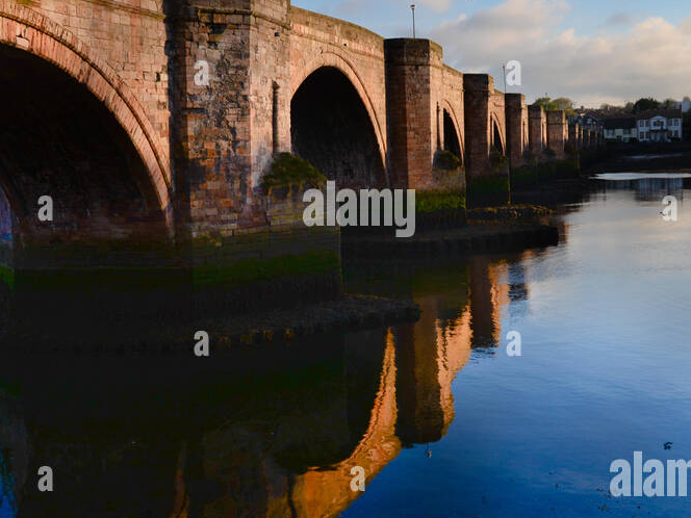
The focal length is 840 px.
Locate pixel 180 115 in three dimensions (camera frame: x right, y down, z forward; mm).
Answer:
(-3219, -2795, 16377)

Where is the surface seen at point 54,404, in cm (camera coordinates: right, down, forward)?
(-448, 224, 1296)

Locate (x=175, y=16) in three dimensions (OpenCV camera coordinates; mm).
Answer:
(-3292, -4704, 16234)

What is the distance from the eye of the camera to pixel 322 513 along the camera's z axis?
342 inches

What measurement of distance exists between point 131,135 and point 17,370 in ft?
15.2

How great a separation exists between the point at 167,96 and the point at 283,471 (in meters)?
8.76

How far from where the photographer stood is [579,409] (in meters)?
11.8

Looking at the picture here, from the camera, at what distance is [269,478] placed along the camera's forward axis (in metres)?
9.90

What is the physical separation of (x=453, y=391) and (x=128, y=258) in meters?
7.07

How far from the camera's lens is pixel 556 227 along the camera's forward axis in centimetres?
3405

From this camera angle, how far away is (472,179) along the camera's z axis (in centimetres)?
4233

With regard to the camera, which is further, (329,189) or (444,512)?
(329,189)

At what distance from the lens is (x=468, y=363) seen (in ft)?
48.6

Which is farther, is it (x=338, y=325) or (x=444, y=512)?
(x=338, y=325)

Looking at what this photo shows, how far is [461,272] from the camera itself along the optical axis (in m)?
25.2

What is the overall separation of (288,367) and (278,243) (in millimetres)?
3782

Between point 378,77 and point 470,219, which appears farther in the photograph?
point 470,219

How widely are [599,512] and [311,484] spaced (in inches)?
127

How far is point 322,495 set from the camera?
30.3ft

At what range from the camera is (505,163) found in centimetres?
4458

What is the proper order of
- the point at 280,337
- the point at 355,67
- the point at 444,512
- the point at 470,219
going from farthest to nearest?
the point at 470,219
the point at 355,67
the point at 280,337
the point at 444,512

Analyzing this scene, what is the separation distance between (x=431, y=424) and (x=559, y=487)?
287 cm

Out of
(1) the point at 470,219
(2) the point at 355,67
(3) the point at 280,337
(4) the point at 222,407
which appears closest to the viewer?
(4) the point at 222,407
